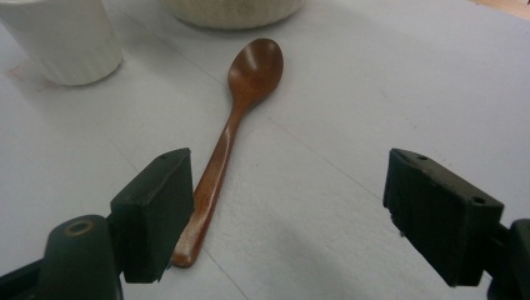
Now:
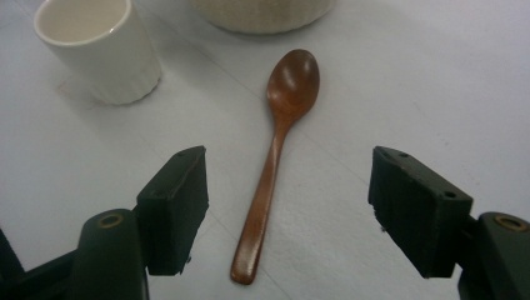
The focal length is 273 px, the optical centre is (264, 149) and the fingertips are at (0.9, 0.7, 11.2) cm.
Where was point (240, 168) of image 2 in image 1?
[193, 147]
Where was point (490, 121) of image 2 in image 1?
[459, 109]
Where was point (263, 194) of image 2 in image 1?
[214, 170]
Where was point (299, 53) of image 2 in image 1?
[263, 41]
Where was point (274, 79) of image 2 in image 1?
[236, 64]
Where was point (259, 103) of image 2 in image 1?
[220, 88]
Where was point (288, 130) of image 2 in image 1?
[247, 111]
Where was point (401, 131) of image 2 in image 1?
[368, 115]
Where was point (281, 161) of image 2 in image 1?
[238, 141]
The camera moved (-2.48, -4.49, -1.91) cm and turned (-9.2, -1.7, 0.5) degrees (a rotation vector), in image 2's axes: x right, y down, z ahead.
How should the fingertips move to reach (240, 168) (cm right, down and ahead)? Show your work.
Same point in image 1: (193, 147)
Lens distortion: small
Without the rotation = (193, 147) rotated by (9.2, 1.7, -0.5) degrees = (200, 103)
Shift in y = 103 - 168 = -65 px
Pixels from centre = 103 - 149 = -46 px
Depth = (focal length * move down - pixels from centre * move ahead) / shift = (273 * (-4.49) - (-46) * (-1.91)) / (-65) = (-1225.77 - 87.86) / (-65) = -1313.63 / (-65) = 20.2 cm
Right of the camera = (x - centre x) * depth / focal length = (240 - 264) * 20.2 / 273 = -1.8 cm
Down from the camera = (y - centre y) * depth / focal length = (168 - 149) * 20.2 / 273 = 1.4 cm
From the fingertips = (right, down, depth) - fingertips = (-1.8, 1.4, 20.2) - (0.9, 0.7, 11.2) = (-2.7, 0.7, 9.0) cm
Between the fingers? no
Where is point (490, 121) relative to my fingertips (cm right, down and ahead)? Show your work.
Same point in image 1: (459, 109)
Lens distortion: small
Without the rotation = (459, 109) rotated by (9.2, 1.7, -0.5) degrees = (479, 59)
Shift in y = 59 - 121 = -62 px
Pixels from centre = 59 - 149 = -90 px
Depth = (focal length * move down - pixels from centre * move ahead) / shift = (273 * (-4.49) - (-90) * (-1.91)) / (-62) = (-1225.77 - 171.9) / (-62) = -1397.67 / (-62) = 22.5 cm
Right of the camera ~ 18.9 cm
Down from the camera ~ -2.3 cm
From the fingertips = (right, down, depth) - fingertips = (18.9, -2.3, 22.5) - (0.9, 0.7, 11.2) = (18.0, -3.0, 11.3) cm
Between the fingers? no
